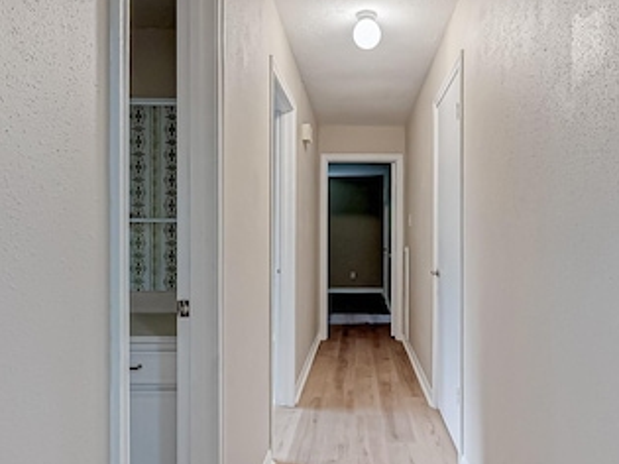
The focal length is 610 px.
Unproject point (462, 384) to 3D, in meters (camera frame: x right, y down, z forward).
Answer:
(0.73, 0.72, 2.84)

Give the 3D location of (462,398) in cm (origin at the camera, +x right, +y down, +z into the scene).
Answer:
(73, 78, 284)

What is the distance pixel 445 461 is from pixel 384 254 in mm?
6571

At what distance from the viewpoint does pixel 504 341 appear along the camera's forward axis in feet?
6.63

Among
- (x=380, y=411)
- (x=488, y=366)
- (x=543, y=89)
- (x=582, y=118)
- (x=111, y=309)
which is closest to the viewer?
(x=111, y=309)

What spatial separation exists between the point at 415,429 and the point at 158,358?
6.36ft

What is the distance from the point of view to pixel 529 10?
5.63ft

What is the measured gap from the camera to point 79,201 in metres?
1.01

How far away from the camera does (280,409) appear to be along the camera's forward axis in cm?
394

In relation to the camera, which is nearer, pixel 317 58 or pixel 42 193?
pixel 42 193

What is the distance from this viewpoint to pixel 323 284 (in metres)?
5.98

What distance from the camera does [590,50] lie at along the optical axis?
1.28m

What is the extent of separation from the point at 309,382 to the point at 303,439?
1262mm

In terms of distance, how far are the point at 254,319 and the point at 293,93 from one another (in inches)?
72.0

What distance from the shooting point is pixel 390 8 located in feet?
10.1

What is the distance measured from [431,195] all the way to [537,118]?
2.44 meters

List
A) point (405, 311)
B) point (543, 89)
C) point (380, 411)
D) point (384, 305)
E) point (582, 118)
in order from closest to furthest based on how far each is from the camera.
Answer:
1. point (582, 118)
2. point (543, 89)
3. point (380, 411)
4. point (405, 311)
5. point (384, 305)

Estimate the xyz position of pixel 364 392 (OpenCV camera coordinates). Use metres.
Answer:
(0.41, 1.15, 4.36)

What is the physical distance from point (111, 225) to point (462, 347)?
2.09 metres

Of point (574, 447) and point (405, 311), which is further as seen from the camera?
point (405, 311)

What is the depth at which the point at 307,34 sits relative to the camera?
137 inches

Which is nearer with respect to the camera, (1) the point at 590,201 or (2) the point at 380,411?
(1) the point at 590,201

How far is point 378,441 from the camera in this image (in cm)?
332
